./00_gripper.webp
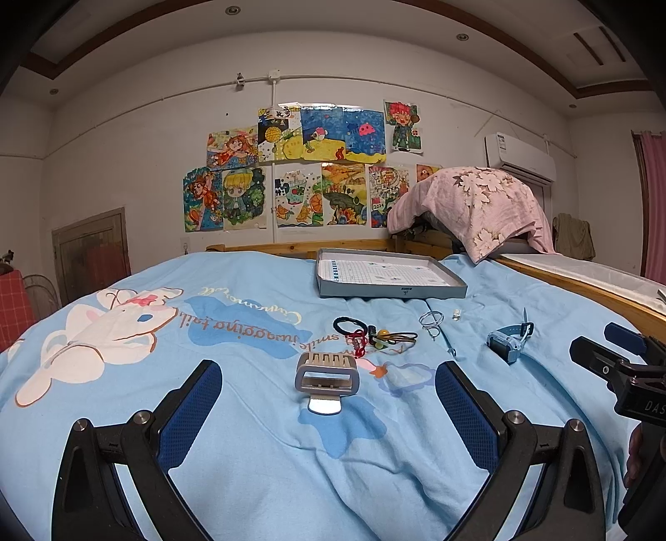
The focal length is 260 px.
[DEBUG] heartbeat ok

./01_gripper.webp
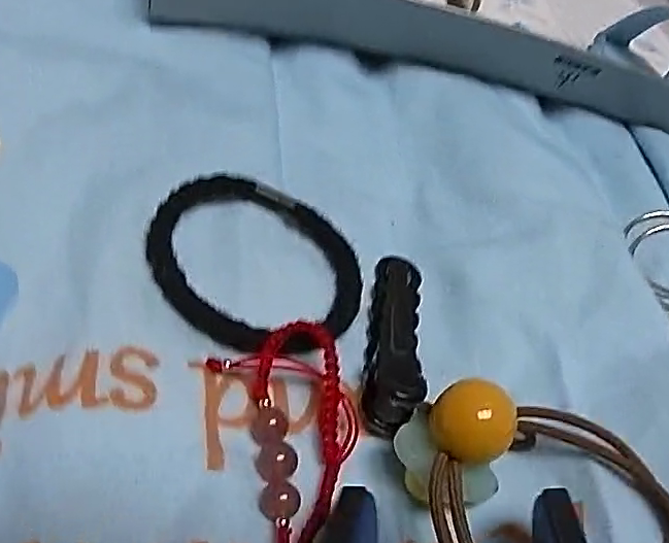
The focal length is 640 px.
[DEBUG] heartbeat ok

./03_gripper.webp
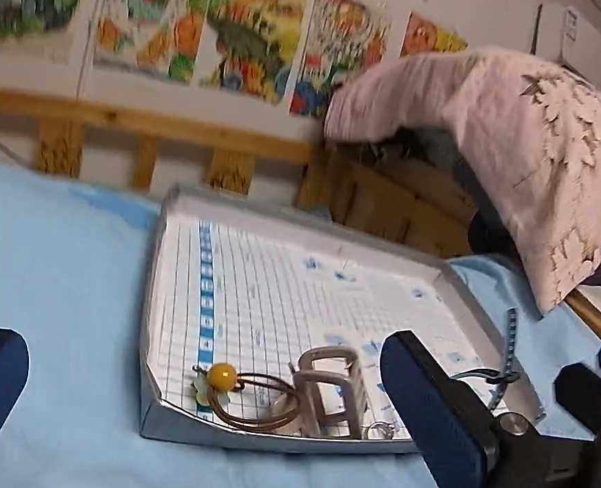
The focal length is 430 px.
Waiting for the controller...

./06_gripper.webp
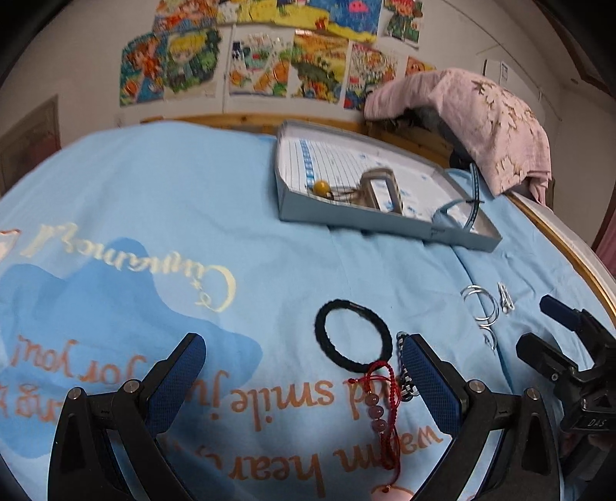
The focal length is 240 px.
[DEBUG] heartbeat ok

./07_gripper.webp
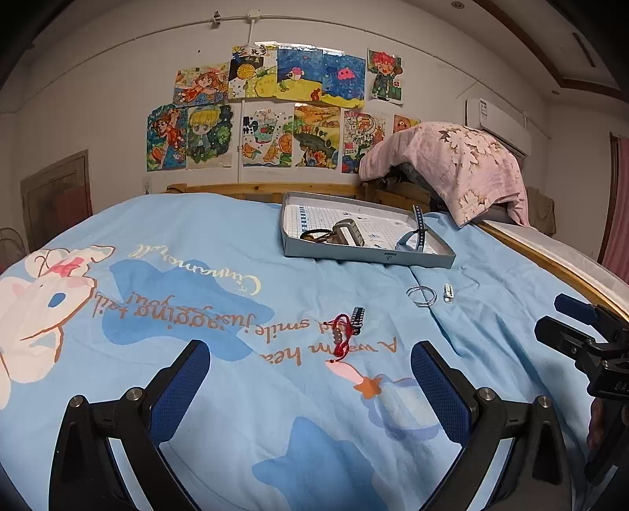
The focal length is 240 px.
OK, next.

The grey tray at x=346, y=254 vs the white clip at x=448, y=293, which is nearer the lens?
white clip

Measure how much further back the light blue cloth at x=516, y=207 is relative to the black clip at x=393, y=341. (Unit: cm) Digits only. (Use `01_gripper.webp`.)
5.1

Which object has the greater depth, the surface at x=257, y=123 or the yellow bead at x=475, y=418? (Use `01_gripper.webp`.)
surface at x=257, y=123

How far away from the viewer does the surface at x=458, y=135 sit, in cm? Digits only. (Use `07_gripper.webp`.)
60.6

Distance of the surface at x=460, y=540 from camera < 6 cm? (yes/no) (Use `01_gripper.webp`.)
No.

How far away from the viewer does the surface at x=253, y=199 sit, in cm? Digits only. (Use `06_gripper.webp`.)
23.8

